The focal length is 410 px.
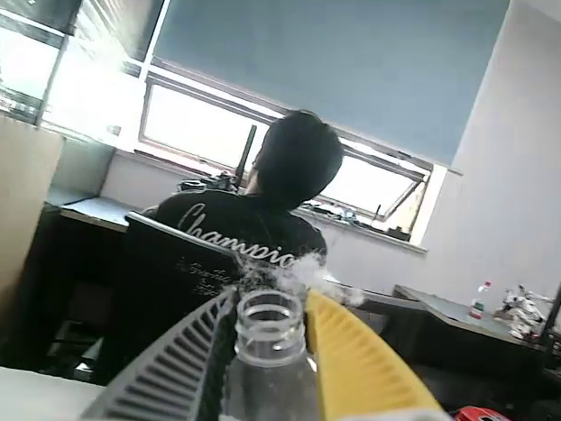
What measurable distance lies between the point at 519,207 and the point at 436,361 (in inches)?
45.88

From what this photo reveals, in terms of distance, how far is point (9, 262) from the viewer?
1321 millimetres

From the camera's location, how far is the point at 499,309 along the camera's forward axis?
267.3 centimetres

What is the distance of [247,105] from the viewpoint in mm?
2365

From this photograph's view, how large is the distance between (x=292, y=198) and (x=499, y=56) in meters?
2.346

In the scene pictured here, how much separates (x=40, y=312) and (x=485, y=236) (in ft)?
8.470

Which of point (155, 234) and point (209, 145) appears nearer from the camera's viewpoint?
point (155, 234)

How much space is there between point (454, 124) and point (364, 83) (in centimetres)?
62.6

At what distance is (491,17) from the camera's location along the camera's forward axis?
2460 millimetres

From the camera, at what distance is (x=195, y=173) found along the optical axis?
240.6 centimetres

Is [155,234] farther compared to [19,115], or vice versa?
[19,115]

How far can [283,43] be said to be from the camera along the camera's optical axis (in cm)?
227.5

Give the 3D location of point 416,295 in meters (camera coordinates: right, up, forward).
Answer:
(0.826, -0.516, 2.469)

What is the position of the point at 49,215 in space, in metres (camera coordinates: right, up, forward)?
(-0.866, -0.017, 1.539)

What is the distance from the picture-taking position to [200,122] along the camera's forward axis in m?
2.463

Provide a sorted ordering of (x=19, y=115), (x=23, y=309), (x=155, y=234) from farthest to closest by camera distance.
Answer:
(x=23, y=309) → (x=19, y=115) → (x=155, y=234)

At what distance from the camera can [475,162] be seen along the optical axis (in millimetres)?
2643
